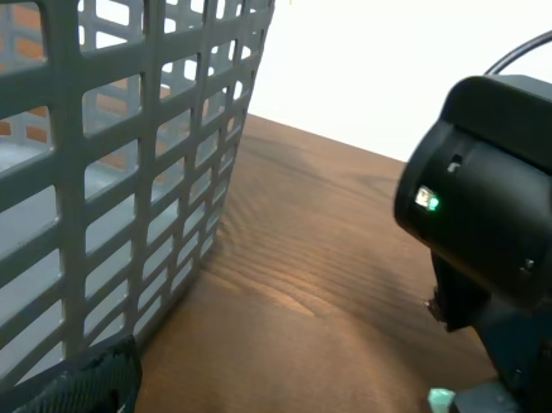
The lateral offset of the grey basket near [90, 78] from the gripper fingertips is 2.5 in to the left.
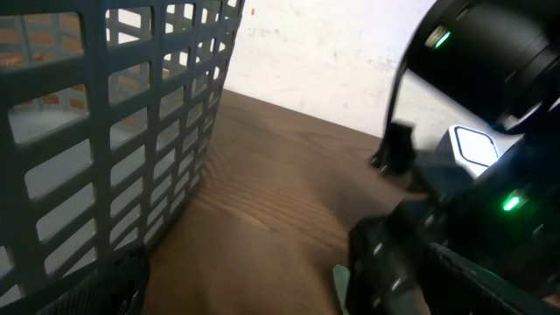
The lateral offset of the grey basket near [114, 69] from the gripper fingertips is 2.5 in to the left.
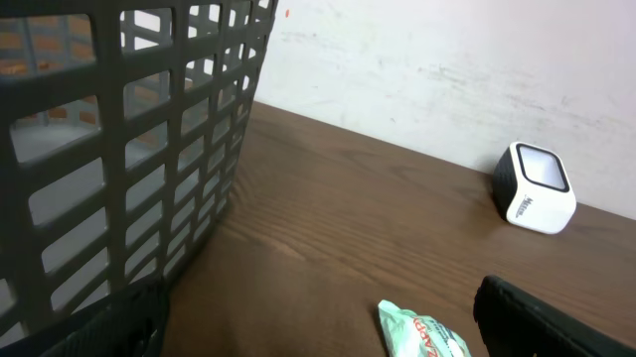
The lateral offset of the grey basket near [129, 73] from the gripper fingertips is 2.4 in to the left.
